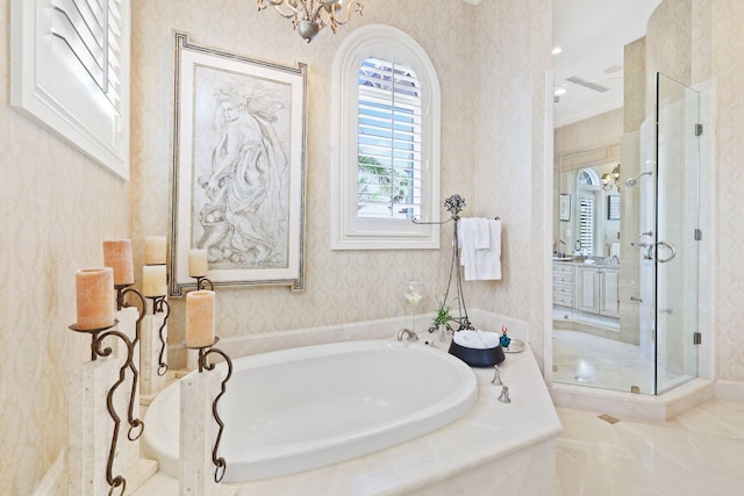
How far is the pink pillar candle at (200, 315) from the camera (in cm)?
91.0
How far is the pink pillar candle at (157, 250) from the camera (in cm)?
173.0
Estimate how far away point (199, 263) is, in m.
1.82
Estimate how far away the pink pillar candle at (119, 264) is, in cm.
108.4
